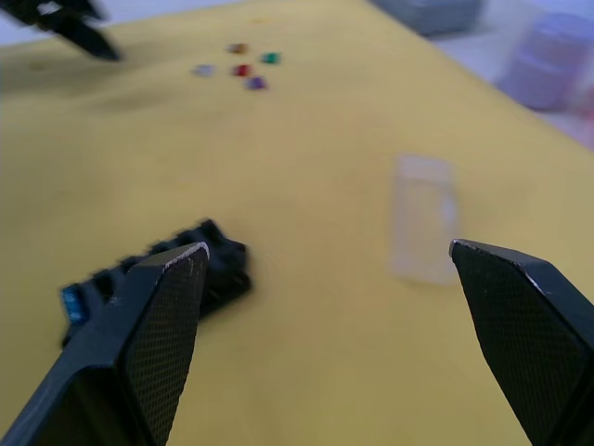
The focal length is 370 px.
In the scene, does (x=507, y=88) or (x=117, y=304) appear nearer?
(x=117, y=304)

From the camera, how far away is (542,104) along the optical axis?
0.419 metres

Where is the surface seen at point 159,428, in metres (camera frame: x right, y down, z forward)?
(-0.026, 0.038, 0.068)

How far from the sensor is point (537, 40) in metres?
0.386

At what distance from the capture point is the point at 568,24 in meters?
0.381

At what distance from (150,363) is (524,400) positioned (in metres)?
0.072

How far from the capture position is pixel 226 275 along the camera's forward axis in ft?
0.685

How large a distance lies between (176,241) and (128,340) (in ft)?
0.535

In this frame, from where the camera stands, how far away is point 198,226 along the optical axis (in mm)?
222

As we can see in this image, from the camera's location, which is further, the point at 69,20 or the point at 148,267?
the point at 69,20

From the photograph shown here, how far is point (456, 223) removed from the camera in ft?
0.849

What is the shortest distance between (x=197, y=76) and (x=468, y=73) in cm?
29.8

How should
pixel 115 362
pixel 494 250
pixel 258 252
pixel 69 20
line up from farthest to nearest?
1. pixel 69 20
2. pixel 258 252
3. pixel 494 250
4. pixel 115 362

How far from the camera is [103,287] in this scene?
0.191 m

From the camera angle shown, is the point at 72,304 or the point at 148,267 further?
the point at 72,304

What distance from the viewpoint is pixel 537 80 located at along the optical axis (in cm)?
40.3

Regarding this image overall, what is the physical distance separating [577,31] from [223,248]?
420 mm

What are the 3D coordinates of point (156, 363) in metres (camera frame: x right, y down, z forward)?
(-0.026, 0.026, 0.067)

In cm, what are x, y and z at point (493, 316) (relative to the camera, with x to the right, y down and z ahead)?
(4.4, 2.1, 8.4)

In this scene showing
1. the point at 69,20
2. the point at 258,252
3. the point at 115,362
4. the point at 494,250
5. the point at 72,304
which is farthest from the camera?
the point at 69,20

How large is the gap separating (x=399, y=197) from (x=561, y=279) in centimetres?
21.0

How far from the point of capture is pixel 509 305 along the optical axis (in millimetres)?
77

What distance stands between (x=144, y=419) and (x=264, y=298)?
0.522ft
